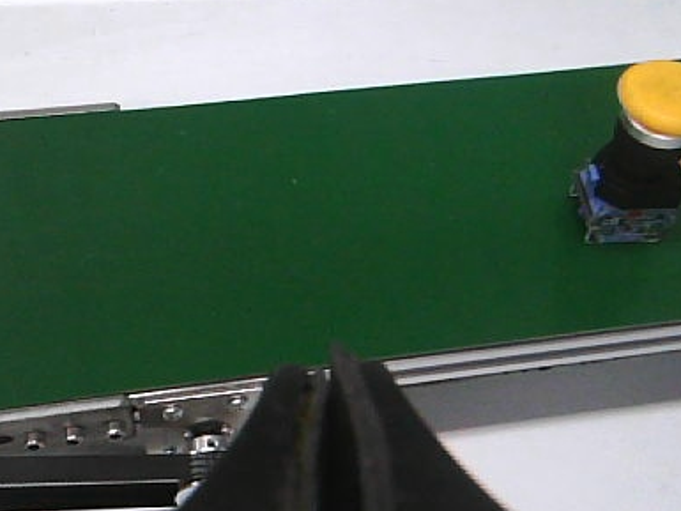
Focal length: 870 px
viewer distance to pixel <306, 27> (meters): 0.549
further back: pixel <359, 388> or pixel <423, 167>: pixel <423, 167>
pixel <487, 193> camera distance (meters): 0.386
3D distance between pixel <359, 388> and pixel <306, 27> (meters): 0.470
camera-to-pixel <306, 257> distance (meters): 0.361
3D dist pixel <112, 213> to pixel <487, 193> (meters): 0.164
pixel <158, 140> depth (meters): 0.395
